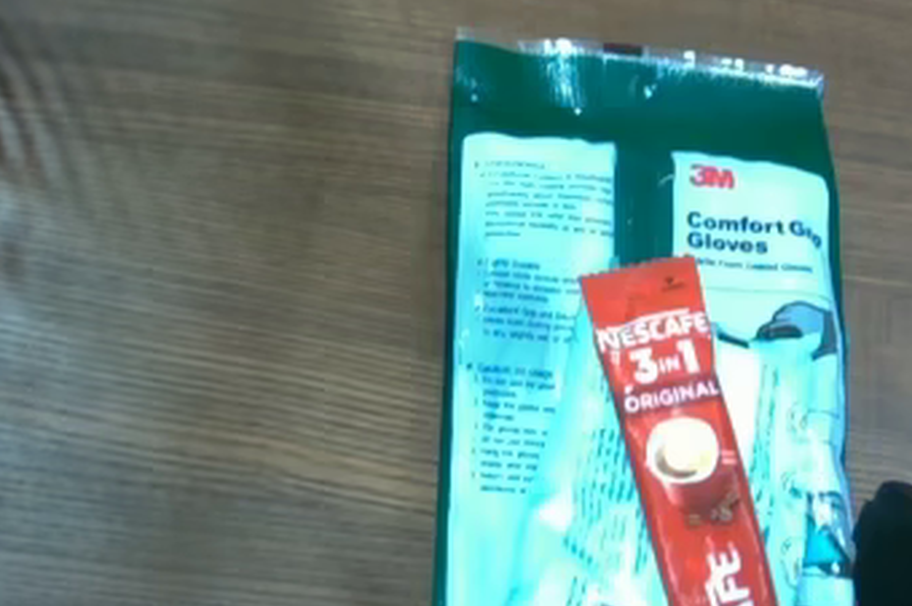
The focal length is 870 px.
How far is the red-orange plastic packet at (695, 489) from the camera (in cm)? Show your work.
Actual size: about 2.7 cm
Edge pixels: (641, 502), (743, 478)
Size in pixels = sqrt((743 - 641)^2 + (502 - 478)^2) = 105 px
Distance from the camera = focal length * actual size / size in pixels = 870 * 2.7 / 105 = 22.4 cm
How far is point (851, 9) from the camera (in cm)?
34.4
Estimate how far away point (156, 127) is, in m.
0.30
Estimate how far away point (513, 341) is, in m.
0.27
